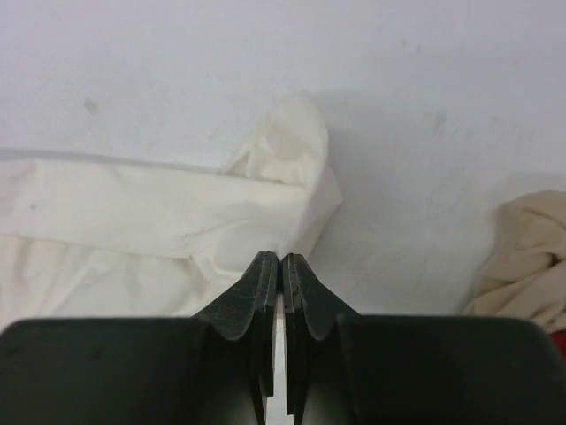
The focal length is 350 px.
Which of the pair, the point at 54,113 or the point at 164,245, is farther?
the point at 54,113

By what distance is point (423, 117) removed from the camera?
1.159 ft

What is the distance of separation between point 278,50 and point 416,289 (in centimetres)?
28.8

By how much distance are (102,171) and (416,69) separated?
0.347 metres

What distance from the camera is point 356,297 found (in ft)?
1.143

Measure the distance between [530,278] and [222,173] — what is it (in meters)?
0.288

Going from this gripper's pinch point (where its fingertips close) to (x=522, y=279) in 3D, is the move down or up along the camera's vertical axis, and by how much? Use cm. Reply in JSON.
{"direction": "down", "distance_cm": 3.5}

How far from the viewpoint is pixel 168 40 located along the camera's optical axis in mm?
392

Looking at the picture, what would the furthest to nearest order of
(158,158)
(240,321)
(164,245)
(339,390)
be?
(158,158) > (164,245) > (240,321) > (339,390)

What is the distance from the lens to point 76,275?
371 millimetres

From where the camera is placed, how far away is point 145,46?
1.295 feet

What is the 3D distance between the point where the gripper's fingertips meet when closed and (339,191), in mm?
218

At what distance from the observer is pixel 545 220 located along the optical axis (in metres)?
0.267

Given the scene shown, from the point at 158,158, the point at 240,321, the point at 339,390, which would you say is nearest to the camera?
the point at 339,390

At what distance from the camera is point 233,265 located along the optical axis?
30.5 centimetres

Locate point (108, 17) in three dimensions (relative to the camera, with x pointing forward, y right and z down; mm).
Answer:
(403, -202, -227)

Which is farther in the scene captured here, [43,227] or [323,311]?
[43,227]

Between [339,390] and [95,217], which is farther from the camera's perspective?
[95,217]

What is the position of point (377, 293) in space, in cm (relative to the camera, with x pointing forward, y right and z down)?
(34.6, 9.6, 8.2)

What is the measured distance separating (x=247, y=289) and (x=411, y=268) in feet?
0.941

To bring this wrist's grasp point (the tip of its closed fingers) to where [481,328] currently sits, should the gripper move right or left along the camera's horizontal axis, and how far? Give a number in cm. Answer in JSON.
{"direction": "right", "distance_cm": 2.1}

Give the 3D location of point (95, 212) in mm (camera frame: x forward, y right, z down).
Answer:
(360, -193, 1)

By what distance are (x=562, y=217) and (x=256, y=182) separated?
0.829 ft

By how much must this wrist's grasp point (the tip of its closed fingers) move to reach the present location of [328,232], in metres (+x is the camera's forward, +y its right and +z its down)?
(0.206, 0.051, 0.003)

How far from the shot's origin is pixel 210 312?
0.267ft

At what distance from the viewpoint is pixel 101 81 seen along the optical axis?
15.67 inches

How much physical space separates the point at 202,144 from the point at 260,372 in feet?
1.108
